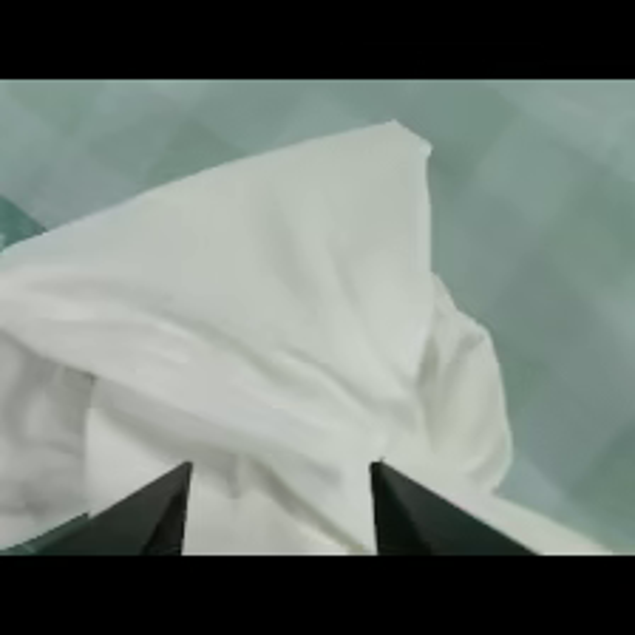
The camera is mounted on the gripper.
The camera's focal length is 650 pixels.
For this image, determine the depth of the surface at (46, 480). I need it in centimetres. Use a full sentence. Relative to the camera, the surface at (46, 480) sits at a depth of 25.9 cm.
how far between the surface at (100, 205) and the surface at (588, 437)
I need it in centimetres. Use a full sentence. The segment joining the surface at (100, 205) and the surface at (588, 437) has a length of 23.4 cm.
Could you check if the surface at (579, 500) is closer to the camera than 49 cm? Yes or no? yes
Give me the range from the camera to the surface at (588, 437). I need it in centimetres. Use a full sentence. From the viewpoint of this photo, the surface at (588, 437) is 27.4 cm away.
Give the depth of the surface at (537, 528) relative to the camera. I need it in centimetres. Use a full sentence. The camera is separated from the surface at (537, 528) by 28.1 cm.
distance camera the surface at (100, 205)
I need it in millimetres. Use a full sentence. Seen from the camera, the surface at (100, 205) lies at a depth of 292 mm.
